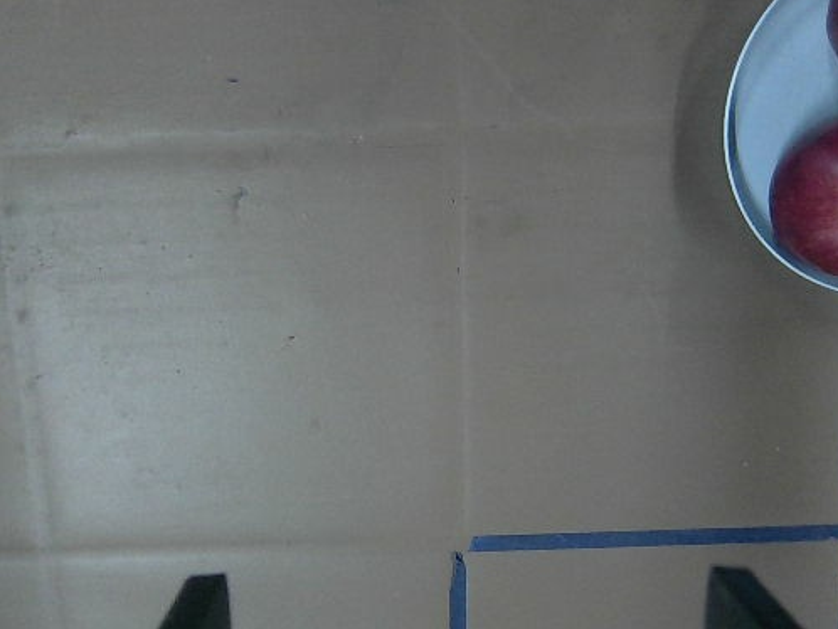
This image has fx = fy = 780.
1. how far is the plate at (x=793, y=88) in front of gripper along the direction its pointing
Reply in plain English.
The approach-axis offset between the TCP and the plate at (x=793, y=88) is 25.8 cm.
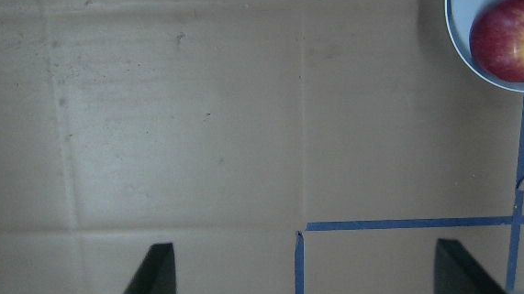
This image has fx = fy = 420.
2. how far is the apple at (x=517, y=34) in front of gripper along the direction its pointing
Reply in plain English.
The approach-axis offset between the TCP and the apple at (x=517, y=34) is 20.4 cm.
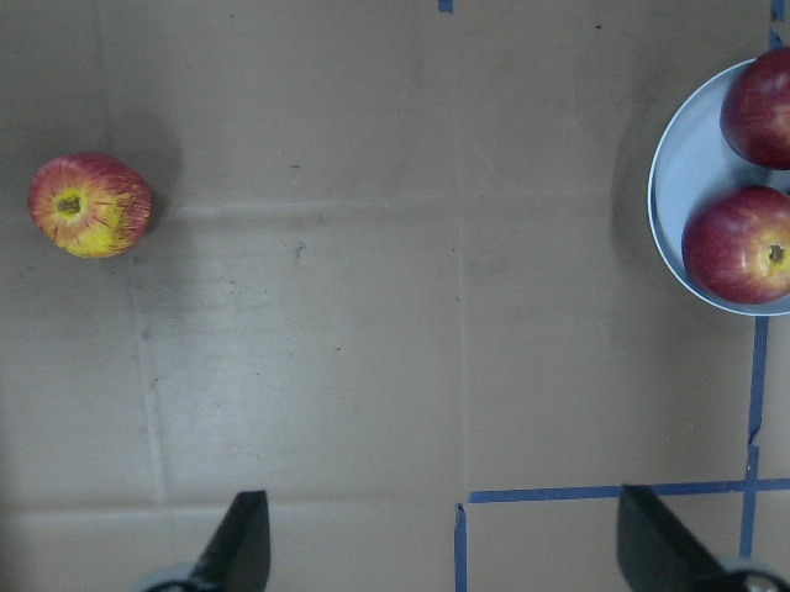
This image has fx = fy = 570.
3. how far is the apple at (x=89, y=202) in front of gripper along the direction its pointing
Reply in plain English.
The approach-axis offset between the TCP and the apple at (x=89, y=202) is 21.6 cm.
